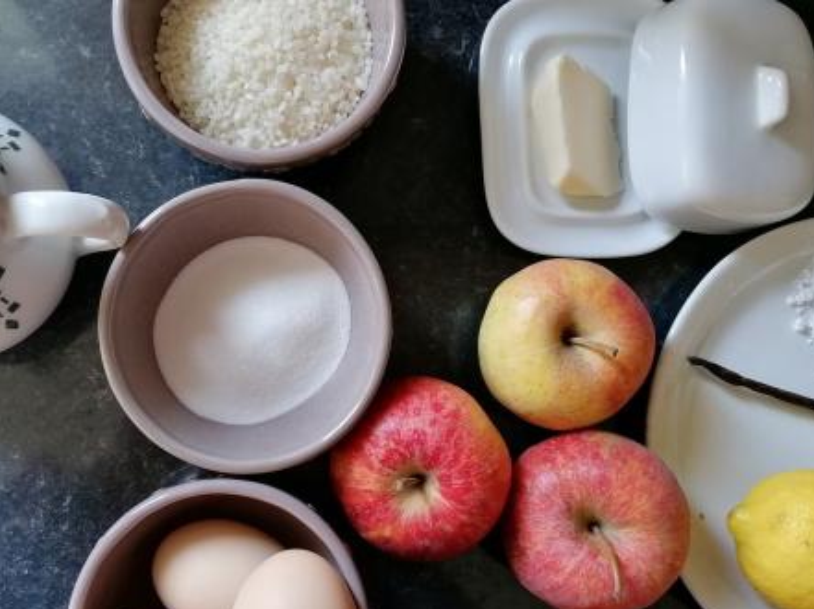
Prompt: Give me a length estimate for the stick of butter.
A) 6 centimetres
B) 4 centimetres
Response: A) 6 centimetres

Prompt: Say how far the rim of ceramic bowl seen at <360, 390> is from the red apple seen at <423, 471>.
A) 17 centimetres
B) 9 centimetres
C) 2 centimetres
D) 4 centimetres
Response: D) 4 centimetres

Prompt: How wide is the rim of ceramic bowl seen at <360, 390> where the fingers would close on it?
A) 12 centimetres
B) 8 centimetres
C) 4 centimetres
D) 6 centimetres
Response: A) 12 centimetres

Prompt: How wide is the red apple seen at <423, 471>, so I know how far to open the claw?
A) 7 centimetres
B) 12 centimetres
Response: A) 7 centimetres

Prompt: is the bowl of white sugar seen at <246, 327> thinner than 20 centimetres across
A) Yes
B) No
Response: A) Yes

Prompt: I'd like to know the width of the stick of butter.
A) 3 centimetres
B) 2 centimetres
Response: A) 3 centimetres

